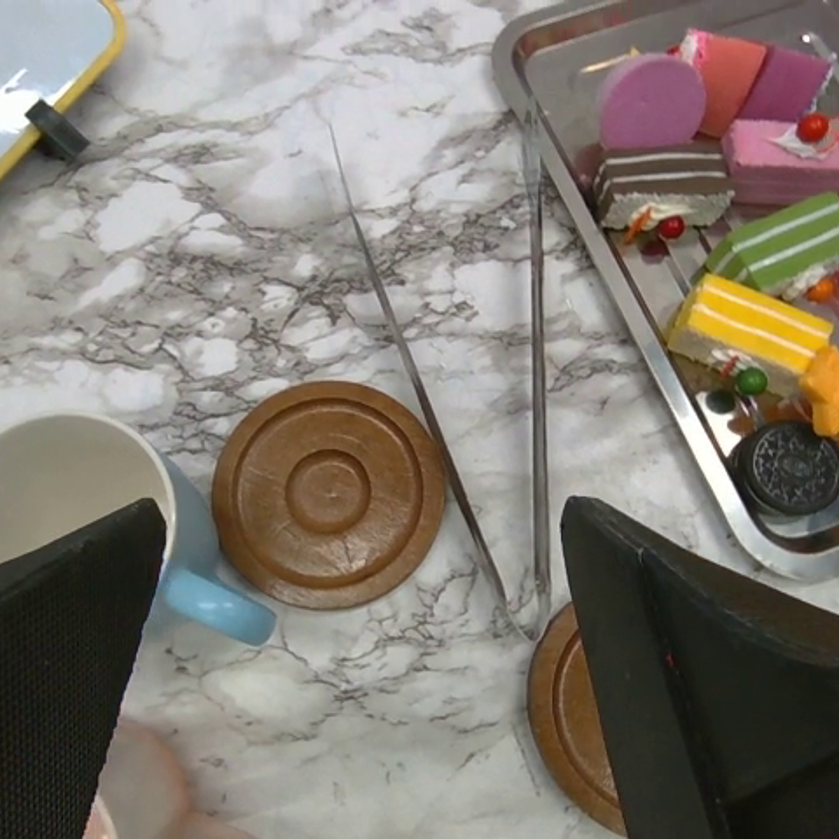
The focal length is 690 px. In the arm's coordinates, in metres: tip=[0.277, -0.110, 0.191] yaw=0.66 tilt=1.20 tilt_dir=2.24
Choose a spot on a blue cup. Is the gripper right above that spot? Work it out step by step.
Blue cup: at (49, 472)
Where the gripper would land: (385, 590)
Error right in the picture ≈ -0.128 m
Error up in the picture ≈ 0.040 m
Picture right, in the arm's axes = (cos(yaw), sin(yaw)) = (cos(0.66), sin(0.66)) = (0.790, 0.613)
Picture up, in the arm's axes = (-sin(yaw), cos(yaw)) = (-0.613, 0.790)
Move = error right × picture right + error up × picture up = -0.128 × (0.790, 0.613) + 0.040 × (-0.613, 0.790) = (-0.126, -0.047) m
Target = tip + move = (0.277, -0.110) + (-0.126, -0.047) = (0.151, -0.157) m
Distance to move = √((-0.126)² + (-0.047)²) = 0.134 m
Lined up (within 0.02 m)? 0.134 ≥ 0.02, so no
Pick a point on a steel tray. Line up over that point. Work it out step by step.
Steel tray: at (554, 53)
Where the gripper would land: (385, 590)
Error right in the picture ≈ 0.103 m
Error up in the picture ≈ 0.312 m
Picture right, in the arm's axes = (cos(yaw), sin(yaw)) = (cos(0.66), sin(0.66)) = (0.790, 0.613)
Picture up, in the arm's axes = (-sin(yaw), cos(yaw)) = (-0.613, 0.790)
Move = error right × picture right + error up × picture up = 0.103 × (0.790, 0.613) + 0.312 × (-0.613, 0.790) = (-0.110, 0.310) m
Target = tip + move = (0.277, -0.110) + (-0.110, 0.310) = (0.167, 0.200) m
Distance to move = √((-0.110)² + 0.310²) = 0.329 m
Lined up to begin with (within 0.02 m)? 0.329 ≥ 0.02, so no
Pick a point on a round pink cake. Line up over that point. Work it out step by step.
Round pink cake: at (652, 95)
Where the gripper would land: (385, 590)
Error right in the picture ≈ 0.139 m
Error up in the picture ≈ 0.241 m
Picture right, in the arm's axes = (cos(yaw), sin(yaw)) = (cos(0.66), sin(0.66)) = (0.790, 0.613)
Picture up, in the arm's axes = (-sin(yaw), cos(yaw)) = (-0.613, 0.790)
Move = error right × picture right + error up × picture up = 0.139 × (0.790, 0.613) + 0.241 × (-0.613, 0.790) = (-0.038, 0.276) m
Target = tip + move = (0.277, -0.110) + (-0.038, 0.276) = (0.239, 0.166) m
Distance to move = √((-0.038)² + 0.276²) = 0.279 m
Lined up to begin with (within 0.02 m)? 0.279 ≥ 0.02, so no
